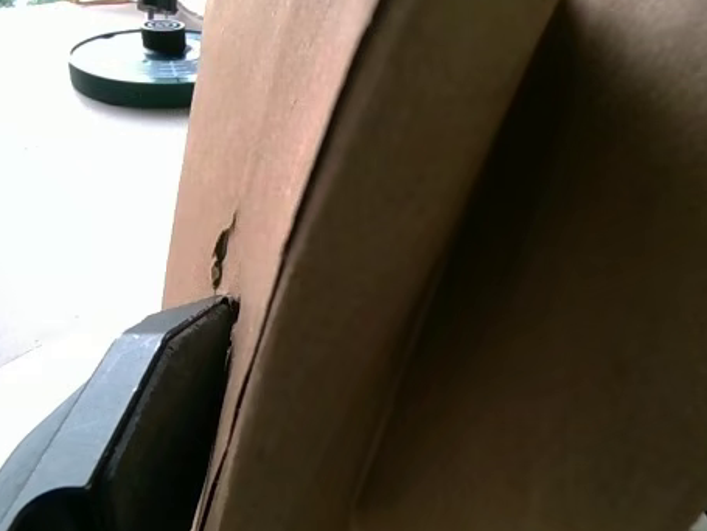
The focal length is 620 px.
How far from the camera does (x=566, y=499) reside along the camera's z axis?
67mm

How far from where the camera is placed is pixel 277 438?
2.66 inches

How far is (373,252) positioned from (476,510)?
0.038 metres

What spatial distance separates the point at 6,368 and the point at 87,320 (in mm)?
30

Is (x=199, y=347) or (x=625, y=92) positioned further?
(x=199, y=347)

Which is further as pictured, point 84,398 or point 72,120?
point 72,120

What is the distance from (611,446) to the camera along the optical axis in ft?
0.204

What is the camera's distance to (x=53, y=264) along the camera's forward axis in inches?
9.80

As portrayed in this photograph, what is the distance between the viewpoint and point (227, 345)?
8.7cm

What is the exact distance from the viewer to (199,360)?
7.9cm

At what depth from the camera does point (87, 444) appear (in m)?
0.062

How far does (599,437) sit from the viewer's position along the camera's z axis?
0.207ft

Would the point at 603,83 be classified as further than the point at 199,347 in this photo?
No

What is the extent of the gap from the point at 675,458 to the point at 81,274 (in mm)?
231

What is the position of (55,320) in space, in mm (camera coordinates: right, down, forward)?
(-105, 20, 221)

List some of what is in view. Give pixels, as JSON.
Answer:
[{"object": "bag", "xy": [515, 269]}]

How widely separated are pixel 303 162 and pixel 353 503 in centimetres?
5.0

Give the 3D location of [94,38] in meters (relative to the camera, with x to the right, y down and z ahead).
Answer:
(-0.190, -0.168, 0.465)
